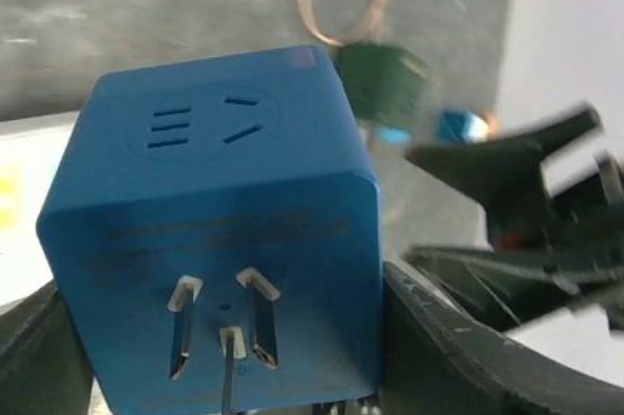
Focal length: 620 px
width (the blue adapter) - 5.9 cm
